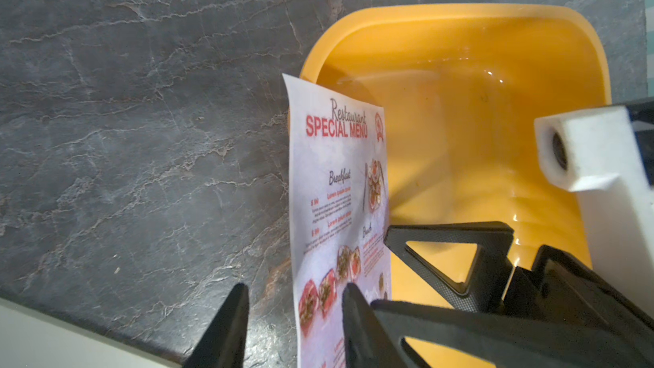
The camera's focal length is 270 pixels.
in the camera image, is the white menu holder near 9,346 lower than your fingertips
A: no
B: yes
B
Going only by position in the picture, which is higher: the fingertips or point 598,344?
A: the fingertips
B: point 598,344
A
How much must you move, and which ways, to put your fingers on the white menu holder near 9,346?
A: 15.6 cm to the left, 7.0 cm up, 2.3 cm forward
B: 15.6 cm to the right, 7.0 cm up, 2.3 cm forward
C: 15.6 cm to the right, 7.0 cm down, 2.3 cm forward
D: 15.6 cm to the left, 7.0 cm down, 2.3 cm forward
D
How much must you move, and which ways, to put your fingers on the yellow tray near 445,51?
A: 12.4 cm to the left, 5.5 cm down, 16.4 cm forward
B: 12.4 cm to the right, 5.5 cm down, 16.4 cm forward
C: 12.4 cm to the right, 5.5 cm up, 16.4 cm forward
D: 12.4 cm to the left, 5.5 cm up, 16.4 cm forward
C
